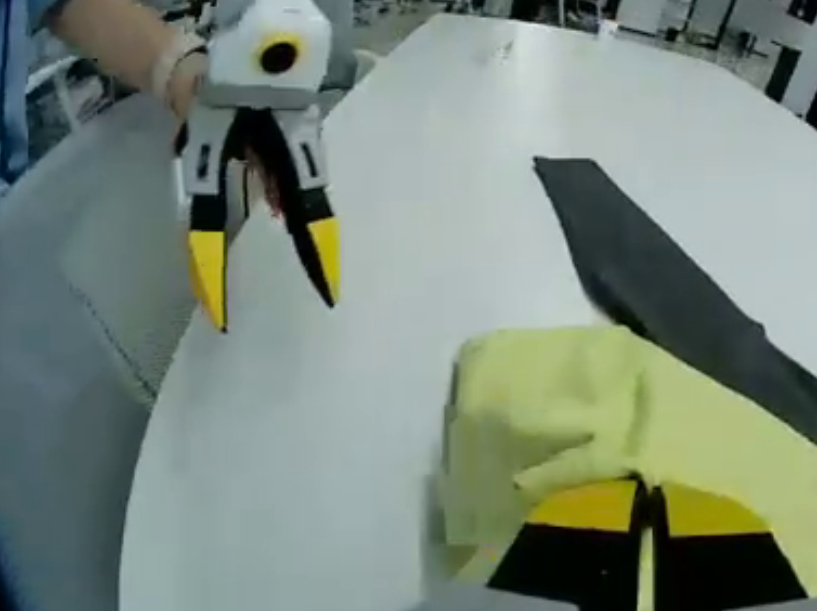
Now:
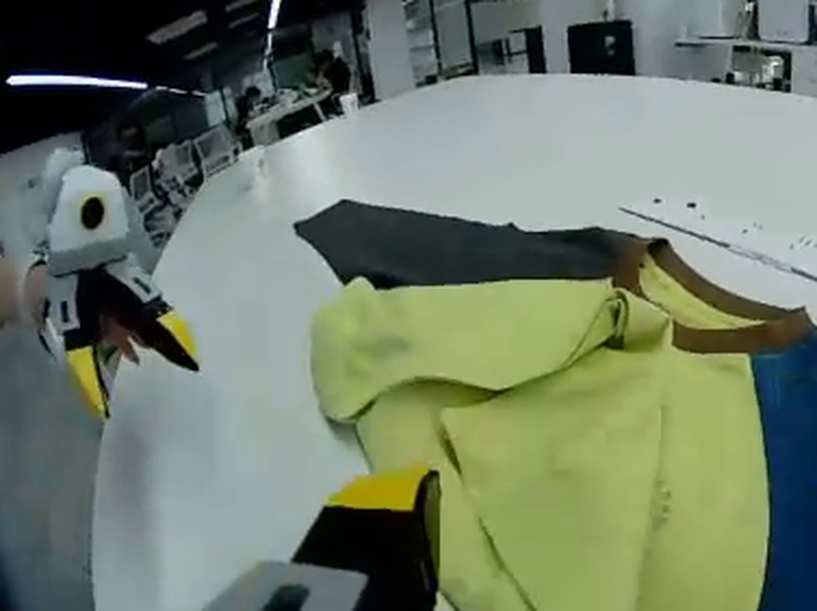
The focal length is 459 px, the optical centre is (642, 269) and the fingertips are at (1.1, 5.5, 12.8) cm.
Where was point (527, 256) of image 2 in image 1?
[767, 379]
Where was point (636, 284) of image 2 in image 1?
out of view
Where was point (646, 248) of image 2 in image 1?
out of view
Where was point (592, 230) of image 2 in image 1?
out of view
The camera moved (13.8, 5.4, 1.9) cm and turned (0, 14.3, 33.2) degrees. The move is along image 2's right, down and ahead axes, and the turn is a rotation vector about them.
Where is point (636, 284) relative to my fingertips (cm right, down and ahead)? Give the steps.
In image 1: out of view, so can't triangulate
Depth ≈ 29.8 cm
Right of the camera = (x − centre x) × depth / focal length = (636 − 642) × 29.8 / 459 = -0.4 cm
Down from the camera = (y − centre y) × depth / focal length = (284 − 269) × 29.8 / 459 = 1.0 cm
Offset = (right, down, depth) − fingertips = (-0.4, 1.0, 29.8) − (1.1, 5.5, 12.8) = (-1.5, -4.5, 17.0) cm
Between the fingers? no
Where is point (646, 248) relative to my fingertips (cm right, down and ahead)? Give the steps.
In image 1: out of view, so can't triangulate
Depth ≈ 33.2 cm
Right of the camera = (x − centre x) × depth / focal length = (646 − 642) × 33.2 / 459 = 0.3 cm
Down from the camera = (y − centre y) × depth / focal length = (248 − 269) × 33.2 / 459 = -1.5 cm
Offset = (right, down, depth) − fingertips = (0.3, -1.5, 33.2) − (1.1, 5.5, 12.8) = (-0.8, -7.0, 20.4) cm
Between the fingers? no
